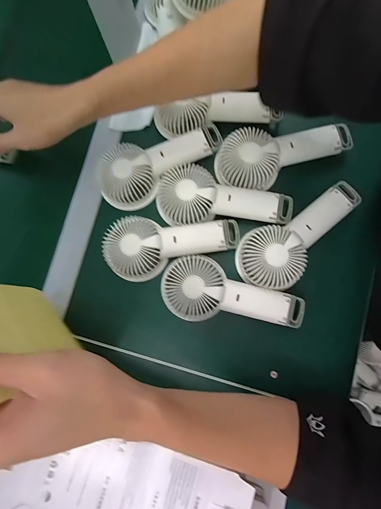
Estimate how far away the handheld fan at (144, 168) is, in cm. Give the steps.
Edges: (110, 205), (212, 124)
Actual size ≈ 18.8 cm
Size in pixels = sqrt((212 - 110)^2 + (205 - 124)^2) = 130 px
Focal length ≈ 260 px
Depth = focal length * actual size / size in pixels = 260 * 18.8 / 130 = 37.6 cm
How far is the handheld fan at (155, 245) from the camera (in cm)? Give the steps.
Edges: (102, 243), (235, 247)
Actual size ≈ 18.2 cm
Size in pixels = sqrt((235 - 102)^2 + (247 - 243)^2) = 133 px
Depth = focal length * actual size / size in pixels = 260 * 18.2 / 133 = 35.6 cm
